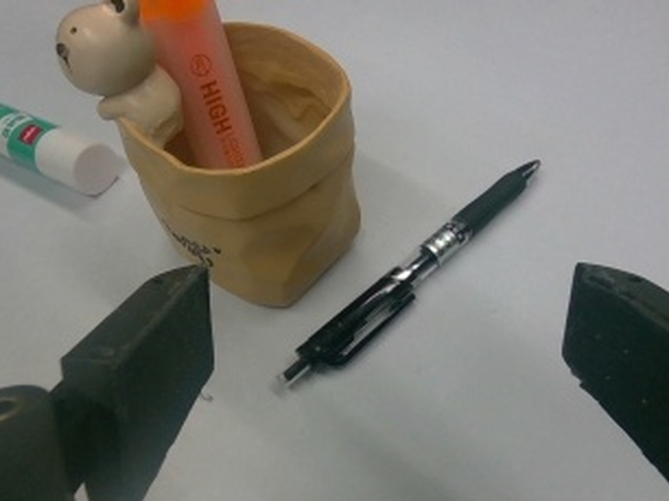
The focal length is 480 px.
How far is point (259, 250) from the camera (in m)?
0.15
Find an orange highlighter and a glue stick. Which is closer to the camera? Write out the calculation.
Orange highlighter: at (182, 22), depth: about 14.5 cm
Glue stick: at (51, 149), depth: about 21.6 cm
Depths: 14.5 < 21.6
Closer to the camera: orange highlighter
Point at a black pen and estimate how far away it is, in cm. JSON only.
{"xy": [344, 335], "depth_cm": 17.0}
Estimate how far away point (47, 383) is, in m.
0.17
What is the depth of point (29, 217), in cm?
22.4
